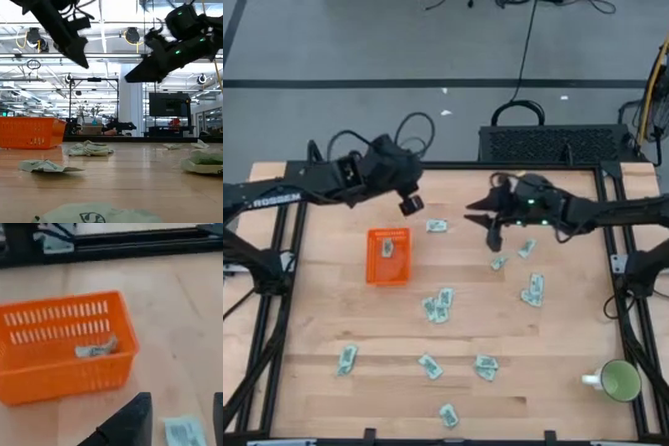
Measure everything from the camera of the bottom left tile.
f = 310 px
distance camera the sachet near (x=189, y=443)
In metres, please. 0.267
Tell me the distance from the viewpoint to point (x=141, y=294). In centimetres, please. 46.4
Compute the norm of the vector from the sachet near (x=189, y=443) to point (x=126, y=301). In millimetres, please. 242
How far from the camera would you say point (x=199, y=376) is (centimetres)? 33.0
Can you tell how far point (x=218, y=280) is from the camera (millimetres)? 483
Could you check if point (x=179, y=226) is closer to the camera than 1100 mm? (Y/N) Y.
